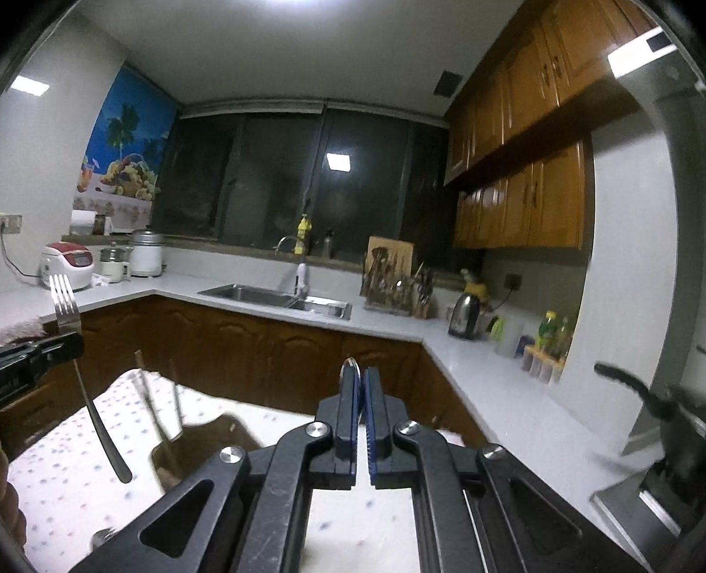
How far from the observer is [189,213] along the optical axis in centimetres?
179.0

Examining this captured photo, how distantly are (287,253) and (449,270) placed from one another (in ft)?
3.573

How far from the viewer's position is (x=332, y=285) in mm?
1693

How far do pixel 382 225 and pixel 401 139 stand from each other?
670mm

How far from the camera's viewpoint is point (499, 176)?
118.0 centimetres

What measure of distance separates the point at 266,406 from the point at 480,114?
182.5 centimetres

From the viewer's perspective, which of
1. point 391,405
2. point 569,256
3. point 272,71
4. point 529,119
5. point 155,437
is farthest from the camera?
point 272,71

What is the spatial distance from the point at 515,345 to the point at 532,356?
178mm

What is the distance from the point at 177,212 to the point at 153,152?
1.896 ft

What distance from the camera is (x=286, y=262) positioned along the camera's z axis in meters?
1.687

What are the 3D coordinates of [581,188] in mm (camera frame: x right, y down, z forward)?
(677, -305, 574)

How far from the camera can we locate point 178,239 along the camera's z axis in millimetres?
1703

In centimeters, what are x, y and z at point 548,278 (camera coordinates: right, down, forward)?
(91.0, -5.2, 106.0)

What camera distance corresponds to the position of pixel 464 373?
0.794 m

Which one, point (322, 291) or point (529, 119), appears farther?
point (322, 291)

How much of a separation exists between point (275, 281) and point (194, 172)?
3.761 ft

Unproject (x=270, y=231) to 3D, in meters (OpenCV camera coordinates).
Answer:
(-0.564, -0.381, 1.814)

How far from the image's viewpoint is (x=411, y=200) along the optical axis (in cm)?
181.3

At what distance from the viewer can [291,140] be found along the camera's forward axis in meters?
1.778

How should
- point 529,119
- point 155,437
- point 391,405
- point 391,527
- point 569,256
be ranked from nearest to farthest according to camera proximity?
point 391,405 < point 391,527 < point 155,437 < point 529,119 < point 569,256

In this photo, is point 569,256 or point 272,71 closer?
point 569,256

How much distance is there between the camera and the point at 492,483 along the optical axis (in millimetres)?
48
